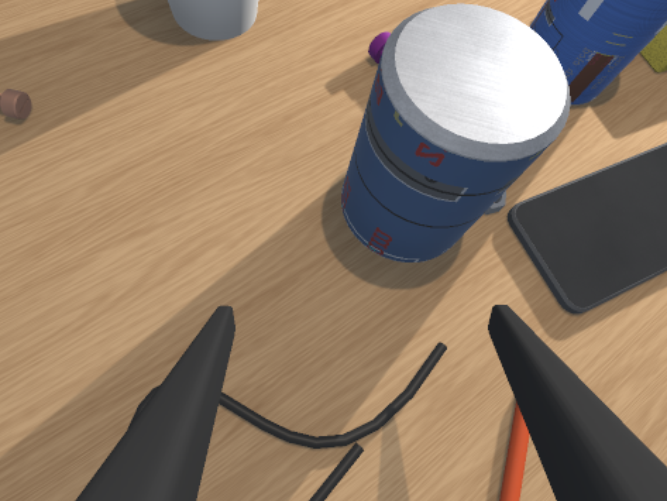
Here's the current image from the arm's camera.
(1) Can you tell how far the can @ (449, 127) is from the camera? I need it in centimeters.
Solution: 15.8 cm
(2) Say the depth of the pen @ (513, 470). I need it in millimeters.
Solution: 216 mm
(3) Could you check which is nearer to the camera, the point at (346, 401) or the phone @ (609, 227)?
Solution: the point at (346, 401)
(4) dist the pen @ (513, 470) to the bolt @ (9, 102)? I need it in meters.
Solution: 0.321 m
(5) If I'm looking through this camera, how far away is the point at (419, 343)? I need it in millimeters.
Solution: 241 mm
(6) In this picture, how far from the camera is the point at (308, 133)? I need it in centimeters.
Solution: 28.2 cm
